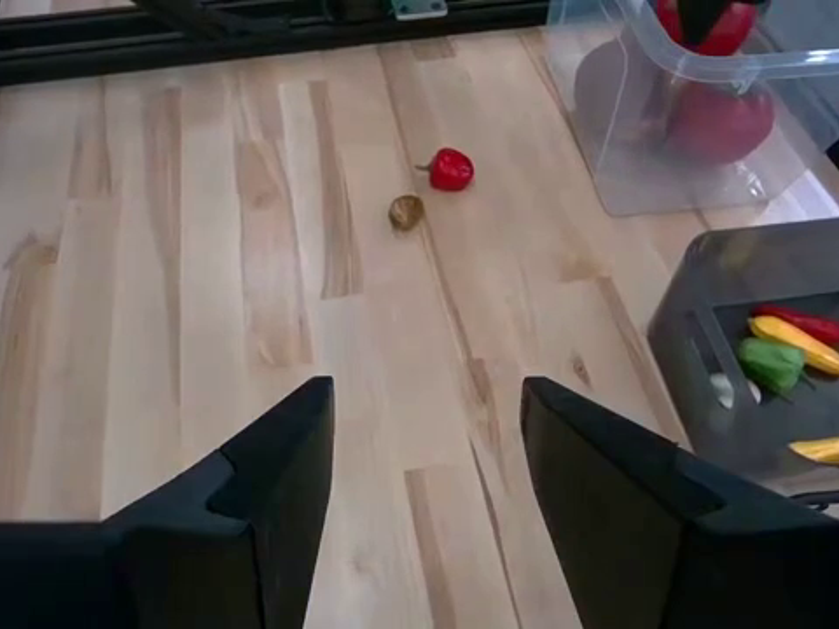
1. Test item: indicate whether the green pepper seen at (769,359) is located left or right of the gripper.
Compared with the jaws, the green pepper seen at (769,359) is off to the right.
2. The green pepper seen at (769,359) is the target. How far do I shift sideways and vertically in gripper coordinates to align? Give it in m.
To line the gripper up with the green pepper seen at (769,359) in its own frame, it should move 0.225m right and 0.095m down.
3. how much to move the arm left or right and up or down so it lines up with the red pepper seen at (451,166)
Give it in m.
The planar move that aligns the end effector with the red pepper seen at (451,166) is 0.038m right and 0.006m up.
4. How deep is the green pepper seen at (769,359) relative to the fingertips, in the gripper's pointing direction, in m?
The axial distance from the jaws to the green pepper seen at (769,359) is 0.220m.
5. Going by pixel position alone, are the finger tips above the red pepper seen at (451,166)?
No.
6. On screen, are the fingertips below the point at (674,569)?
No.
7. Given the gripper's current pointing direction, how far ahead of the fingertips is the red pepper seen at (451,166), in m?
Along the tool axis, the red pepper seen at (451,166) sits beyond the tool tip by 0.354m.
